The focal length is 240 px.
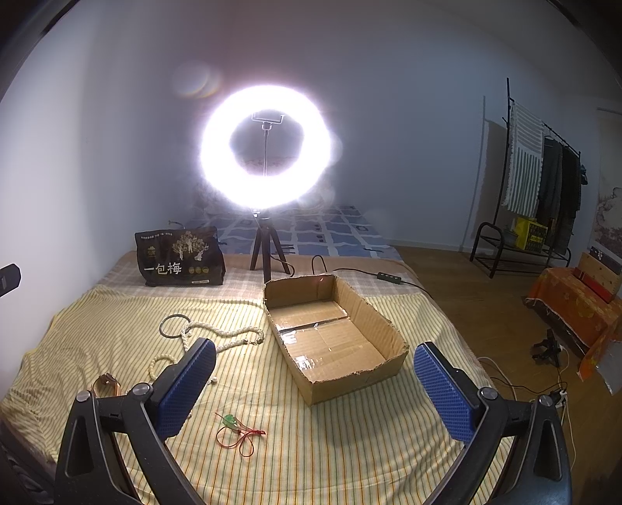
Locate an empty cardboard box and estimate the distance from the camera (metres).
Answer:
(331,330), 0.444 metres

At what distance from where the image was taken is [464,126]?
1486mm

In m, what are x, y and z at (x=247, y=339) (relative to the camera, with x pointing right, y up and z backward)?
(-0.120, -0.128, -0.418)

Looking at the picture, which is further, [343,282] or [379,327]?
[343,282]

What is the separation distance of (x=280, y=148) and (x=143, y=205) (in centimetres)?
65.1

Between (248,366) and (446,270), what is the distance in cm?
168.0

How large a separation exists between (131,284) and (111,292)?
0.068 metres

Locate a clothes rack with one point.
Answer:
(540,186)

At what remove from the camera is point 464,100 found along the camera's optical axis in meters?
1.365

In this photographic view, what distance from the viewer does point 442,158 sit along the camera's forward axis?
164.1 cm

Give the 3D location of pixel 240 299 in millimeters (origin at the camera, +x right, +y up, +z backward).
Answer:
(-160, -65, -508)

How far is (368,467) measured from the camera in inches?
8.31

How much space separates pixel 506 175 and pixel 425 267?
107.1 cm

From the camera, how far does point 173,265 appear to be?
534 millimetres

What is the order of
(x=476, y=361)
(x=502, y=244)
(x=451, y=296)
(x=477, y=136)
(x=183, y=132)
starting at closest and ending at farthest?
(x=476, y=361) < (x=183, y=132) < (x=451, y=296) < (x=502, y=244) < (x=477, y=136)

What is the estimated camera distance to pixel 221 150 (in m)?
0.457

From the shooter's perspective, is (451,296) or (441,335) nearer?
(441,335)

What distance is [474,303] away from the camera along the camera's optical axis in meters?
1.215

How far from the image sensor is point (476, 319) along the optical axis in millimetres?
1068
